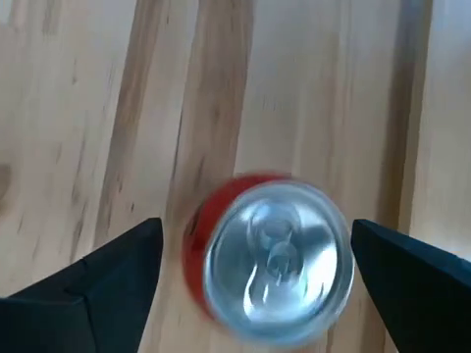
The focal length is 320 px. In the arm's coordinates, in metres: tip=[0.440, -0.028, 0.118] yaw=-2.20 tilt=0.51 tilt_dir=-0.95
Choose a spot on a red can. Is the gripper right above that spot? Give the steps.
Red can: at (273, 260)
Going straight down, the gripper lands at: (266, 230)
Offset right in the image ≈ 0.003 m
Offset up in the image ≈ -0.010 m
Image right, in the arm's axes = (cos(yaw), sin(yaw)) = (cos(-2.20), sin(-2.20)) = (-0.589, -0.808)
Image up, in the arm's axes = (-sin(yaw), cos(yaw)) = (0.808, -0.589)
Move = offset right × image right + offset up × image up = 0.003 × (-0.589, -0.808) + (-0.010) × (0.808, -0.589) = (-0.010, 0.003) m
Target = tip + move = (0.440, -0.028) + (-0.010, 0.003) = (0.430, -0.025) m
Length of the move = √((-0.010)² + 0.003²) = 0.010 m
Lined up (within 0.02 m)? 0.010 < 0.02, so yes
